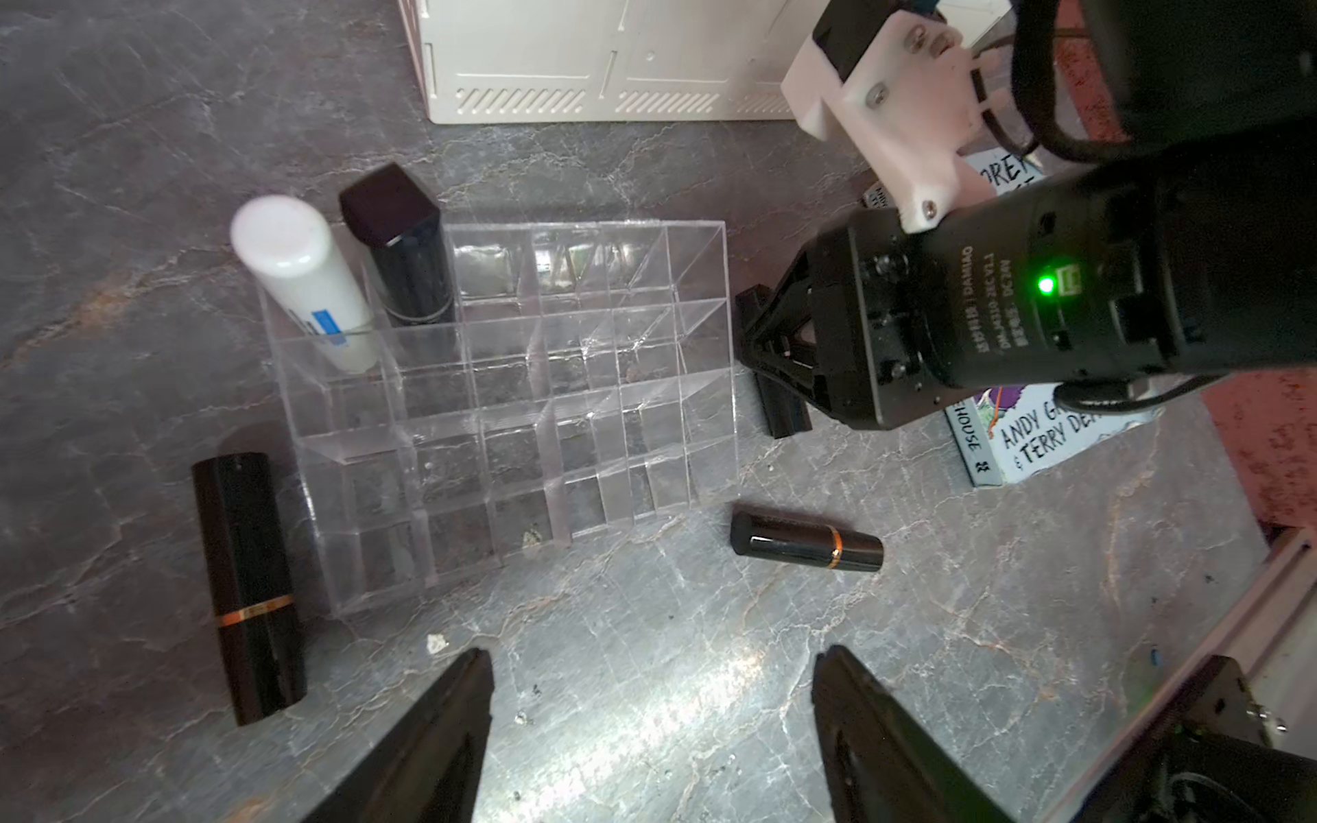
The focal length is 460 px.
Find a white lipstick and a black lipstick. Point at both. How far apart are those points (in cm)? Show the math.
White lipstick: at (302, 285), depth: about 10.6 cm
Black lipstick: at (403, 242), depth: about 10.4 cm
Offset across the image: about 2.6 cm
Depth offset = 10.6 - 10.4 = 0.2 cm
Distance = sqrt(offset across the image^2 + depth offset^2) = sqrt(2.6^2 + 0.2^2) = 2.6 cm
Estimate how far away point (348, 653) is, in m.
0.167
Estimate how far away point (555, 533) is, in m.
0.198
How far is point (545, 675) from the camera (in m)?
0.187
